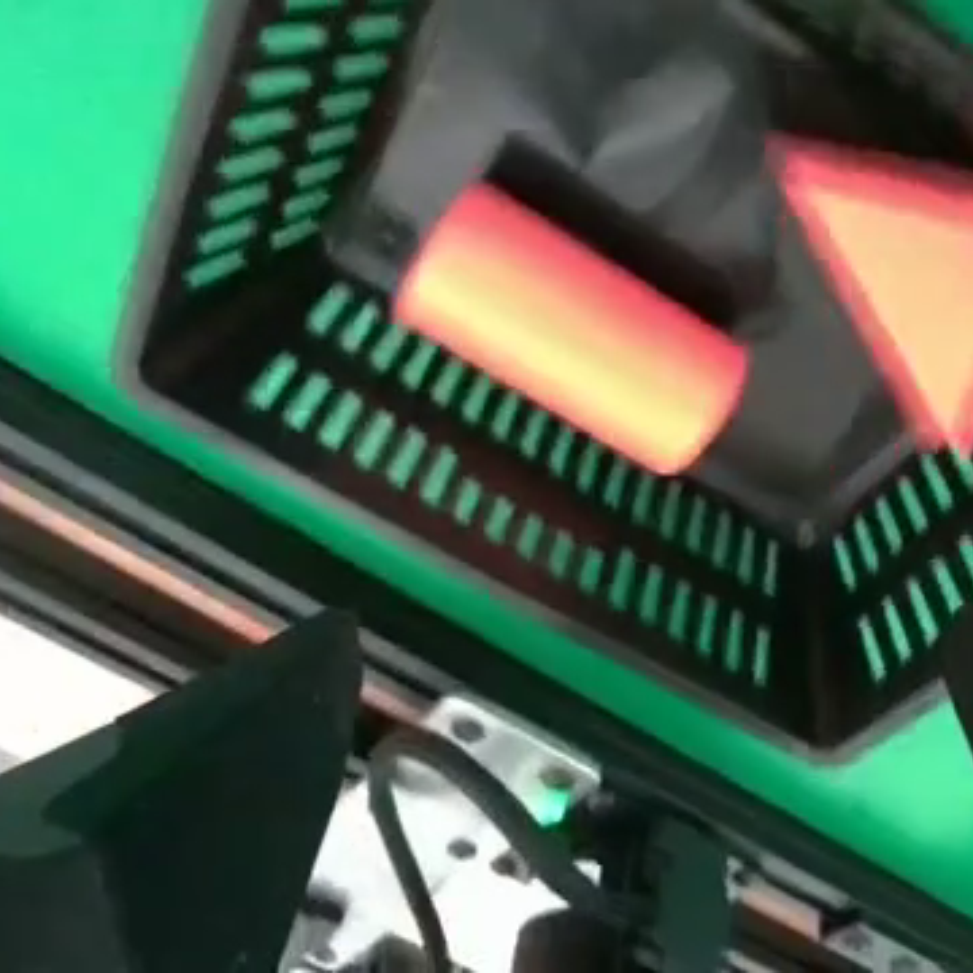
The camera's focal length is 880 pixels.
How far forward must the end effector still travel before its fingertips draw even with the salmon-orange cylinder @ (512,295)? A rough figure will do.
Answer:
About 2 inches along the axis.
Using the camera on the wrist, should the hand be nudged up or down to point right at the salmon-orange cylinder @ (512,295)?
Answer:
It's up.
